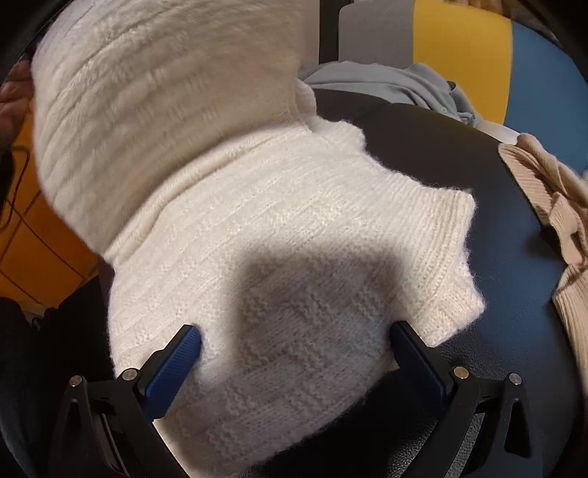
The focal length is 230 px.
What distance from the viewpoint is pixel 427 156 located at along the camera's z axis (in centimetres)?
22.2

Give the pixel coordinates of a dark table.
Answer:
[515,330]

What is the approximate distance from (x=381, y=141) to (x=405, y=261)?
0.711 feet

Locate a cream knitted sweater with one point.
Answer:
[279,227]

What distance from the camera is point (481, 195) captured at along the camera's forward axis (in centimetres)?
17.3

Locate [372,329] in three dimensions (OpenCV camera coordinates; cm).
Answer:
(4.0, 3.6, 10.3)

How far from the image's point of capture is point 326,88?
0.615 m

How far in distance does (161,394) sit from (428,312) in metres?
0.132

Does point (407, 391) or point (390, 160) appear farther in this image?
point (390, 160)

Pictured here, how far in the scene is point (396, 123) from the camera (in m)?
0.279

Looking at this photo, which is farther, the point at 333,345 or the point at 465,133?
the point at 465,133

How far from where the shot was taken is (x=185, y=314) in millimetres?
113

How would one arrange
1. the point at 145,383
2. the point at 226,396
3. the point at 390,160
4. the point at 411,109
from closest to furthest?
the point at 145,383 → the point at 226,396 → the point at 390,160 → the point at 411,109

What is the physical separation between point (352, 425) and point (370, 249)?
0.105 meters

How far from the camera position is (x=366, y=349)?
3.93 inches

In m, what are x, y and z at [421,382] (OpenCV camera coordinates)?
(0.048, 0.047, 0.064)

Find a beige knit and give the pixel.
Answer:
[551, 206]

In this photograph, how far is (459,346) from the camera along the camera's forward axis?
0.360 ft

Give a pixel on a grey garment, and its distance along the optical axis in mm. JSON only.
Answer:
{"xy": [389, 84], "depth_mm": 498}

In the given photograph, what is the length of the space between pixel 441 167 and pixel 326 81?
69.1cm

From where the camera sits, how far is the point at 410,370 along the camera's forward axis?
0.076 meters
